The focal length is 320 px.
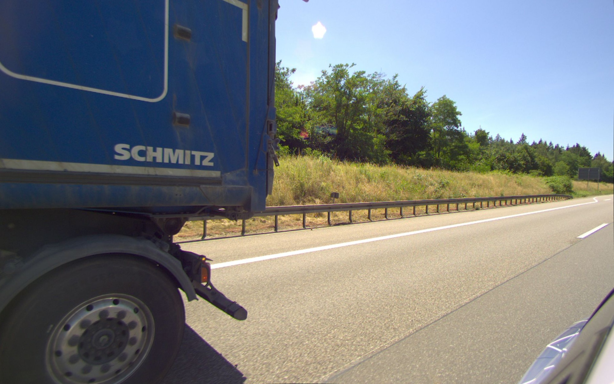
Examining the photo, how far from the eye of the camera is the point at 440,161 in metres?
48.2

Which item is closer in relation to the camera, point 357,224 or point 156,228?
point 156,228

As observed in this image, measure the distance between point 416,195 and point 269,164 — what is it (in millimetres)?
10636

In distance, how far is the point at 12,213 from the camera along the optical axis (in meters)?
2.09

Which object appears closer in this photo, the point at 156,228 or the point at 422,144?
the point at 156,228

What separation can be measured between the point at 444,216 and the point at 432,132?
129 feet

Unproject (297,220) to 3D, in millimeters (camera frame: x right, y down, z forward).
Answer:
(-196, 1220, 12446)

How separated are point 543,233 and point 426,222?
408 centimetres

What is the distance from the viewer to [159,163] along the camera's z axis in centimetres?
207

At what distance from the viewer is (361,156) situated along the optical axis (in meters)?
36.1

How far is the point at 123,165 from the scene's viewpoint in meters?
1.96

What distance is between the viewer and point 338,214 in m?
14.2

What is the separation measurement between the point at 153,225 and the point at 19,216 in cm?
83

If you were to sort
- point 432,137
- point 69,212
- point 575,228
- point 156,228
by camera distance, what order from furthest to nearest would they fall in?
point 432,137 > point 575,228 > point 156,228 > point 69,212

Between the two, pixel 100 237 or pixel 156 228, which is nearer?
pixel 100 237

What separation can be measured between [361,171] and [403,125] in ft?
107

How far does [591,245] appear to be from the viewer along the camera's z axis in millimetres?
7977

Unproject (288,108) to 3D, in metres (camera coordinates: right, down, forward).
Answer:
(-0.13, -0.69, 2.87)

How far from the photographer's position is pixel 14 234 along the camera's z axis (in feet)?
6.94

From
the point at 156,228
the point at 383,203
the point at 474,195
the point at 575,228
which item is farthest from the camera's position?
the point at 474,195

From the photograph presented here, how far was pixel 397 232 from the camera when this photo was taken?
10627 mm

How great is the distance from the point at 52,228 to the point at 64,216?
0.14m

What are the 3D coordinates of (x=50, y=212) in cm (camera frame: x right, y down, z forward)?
(-174, 16, 219)
